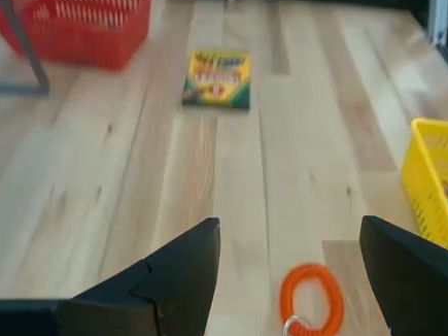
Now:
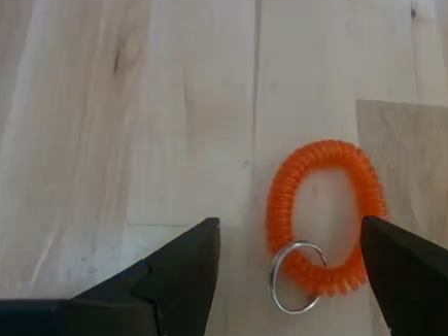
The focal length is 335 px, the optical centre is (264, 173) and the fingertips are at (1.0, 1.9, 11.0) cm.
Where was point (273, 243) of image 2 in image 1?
[283, 319]
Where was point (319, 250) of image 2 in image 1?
[309, 320]
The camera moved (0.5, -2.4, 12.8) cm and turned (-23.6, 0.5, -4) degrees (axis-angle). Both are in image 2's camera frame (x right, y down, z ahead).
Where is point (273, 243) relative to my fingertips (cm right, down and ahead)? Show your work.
Same point in image 1: (283, 319)
Lens distortion: small
Without the rotation = (283, 319) rotated by (23.6, -0.5, 4) degrees = (274, 174)
Disparity in y = 174 - 243 = -69 px
Pixels from centre = 174 - 173 = 1 px
Depth = (focal length * move down - pixels from centre * move ahead) / disparity = (335 * (-2.4) - 1 * 12.8) / (-69) = (-804 - 12.8) / (-69) = -816.8 / (-69) = 11.8 cm
Right of the camera = (x - centre x) * depth / focal length = (273 - 264) * 11.8 / 335 = 0.3 cm
Down from the camera = (y - centre y) * depth / focal length = (243 - 173) * 11.8 / 335 = 2.5 cm
From the fingertips = (right, down, depth) - fingertips = (0.3, 2.5, 11.8) - (1.0, 1.9, 11.0) = (-0.7, 0.6, 0.8) cm
Between the fingers? maybe
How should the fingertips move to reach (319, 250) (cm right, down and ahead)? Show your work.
Same point in image 1: (309, 320)
Lens distortion: small
Without the rotation = (309, 320) rotated by (23.6, -0.5, 4) degrees = (297, 176)
Disparity in y = 176 - 250 = -74 px
Pixels from centre = 176 - 173 = 3 px
Depth = (focal length * move down - pixels from centre * move ahead) / disparity = (335 * (-2.4) - 3 * 12.8) / (-74) = (-804 - 38.4) / (-74) = -842.4 / (-74) = 11.4 cm
Right of the camera = (x - centre x) * depth / focal length = (319 - 264) * 11.4 / 335 = 1.9 cm
Down from the camera = (y - centre y) * depth / focal length = (250 - 173) * 11.4 / 335 = 2.6 cm
From the fingertips = (right, down, depth) - fingertips = (1.9, 2.6, 11.4) - (1.0, 1.9, 11.0) = (0.9, 0.7, 0.4) cm
Between the fingers? yes
